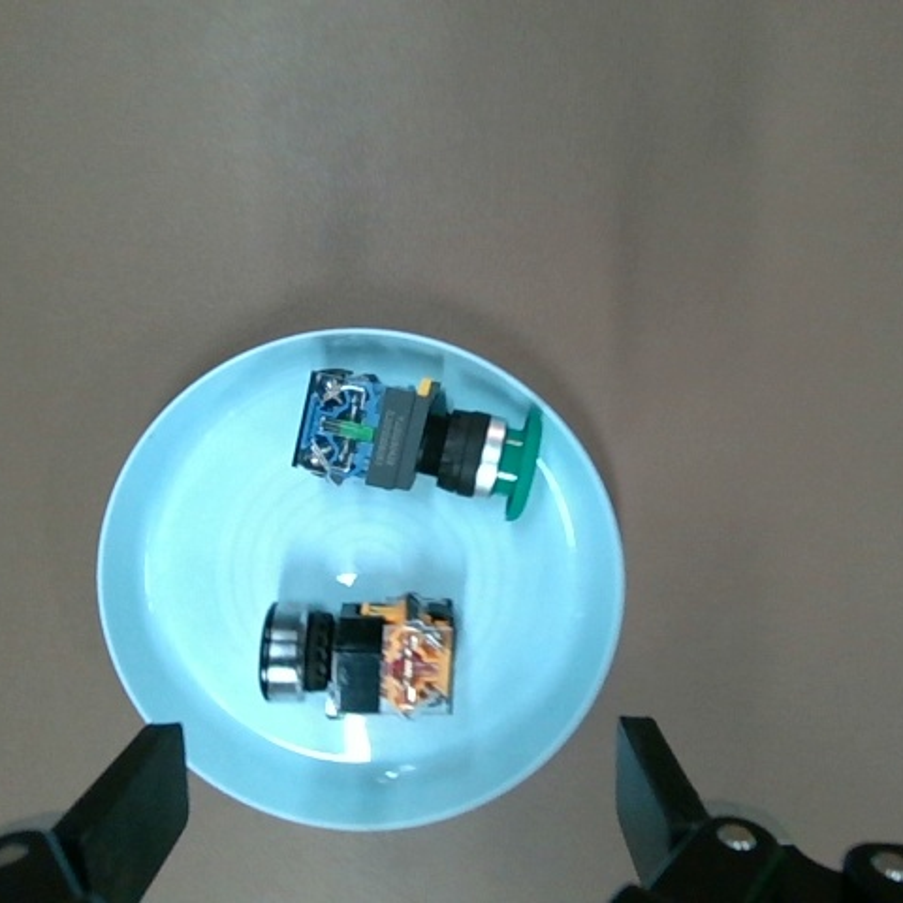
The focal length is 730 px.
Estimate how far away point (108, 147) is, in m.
0.249
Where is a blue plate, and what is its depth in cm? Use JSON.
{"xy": [211, 546], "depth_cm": 27.1}
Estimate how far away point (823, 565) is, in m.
0.276
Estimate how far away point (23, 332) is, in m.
0.259
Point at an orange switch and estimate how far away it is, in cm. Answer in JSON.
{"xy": [375, 659], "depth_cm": 24.9}
